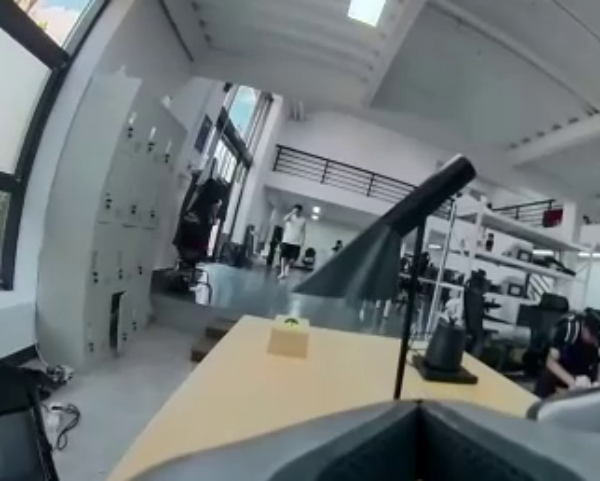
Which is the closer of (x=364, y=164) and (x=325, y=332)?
(x=325, y=332)

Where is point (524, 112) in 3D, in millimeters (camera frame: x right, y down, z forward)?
(2007, -1312, 1984)

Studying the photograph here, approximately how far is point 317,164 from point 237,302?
10.318 feet

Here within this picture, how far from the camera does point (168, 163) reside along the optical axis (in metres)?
2.405

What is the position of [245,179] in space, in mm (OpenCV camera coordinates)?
(-1152, -1235, 6095)

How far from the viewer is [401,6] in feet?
5.219

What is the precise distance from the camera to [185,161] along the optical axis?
3557mm

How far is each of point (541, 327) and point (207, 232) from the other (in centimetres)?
357.8

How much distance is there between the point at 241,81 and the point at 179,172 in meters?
1.268

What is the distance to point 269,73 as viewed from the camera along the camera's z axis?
288.4cm

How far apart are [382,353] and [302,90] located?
273.7 centimetres

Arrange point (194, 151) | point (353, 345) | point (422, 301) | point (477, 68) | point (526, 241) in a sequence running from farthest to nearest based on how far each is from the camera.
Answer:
1. point (422, 301)
2. point (194, 151)
3. point (526, 241)
4. point (477, 68)
5. point (353, 345)

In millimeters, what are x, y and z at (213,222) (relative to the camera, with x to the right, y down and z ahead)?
(-969, -198, 3327)

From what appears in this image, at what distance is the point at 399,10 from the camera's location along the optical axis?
163.2 centimetres

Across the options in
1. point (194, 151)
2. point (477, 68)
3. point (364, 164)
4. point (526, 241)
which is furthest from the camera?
point (364, 164)

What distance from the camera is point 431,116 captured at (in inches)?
109.58

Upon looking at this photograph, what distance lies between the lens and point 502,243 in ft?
8.582

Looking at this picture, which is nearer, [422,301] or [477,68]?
[477,68]

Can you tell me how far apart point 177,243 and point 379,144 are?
12.850 feet

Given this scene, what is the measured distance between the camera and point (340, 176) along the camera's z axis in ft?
17.607

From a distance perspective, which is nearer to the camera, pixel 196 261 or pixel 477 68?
pixel 477 68

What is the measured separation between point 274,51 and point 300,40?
1.274ft

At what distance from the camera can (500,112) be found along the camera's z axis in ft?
7.154
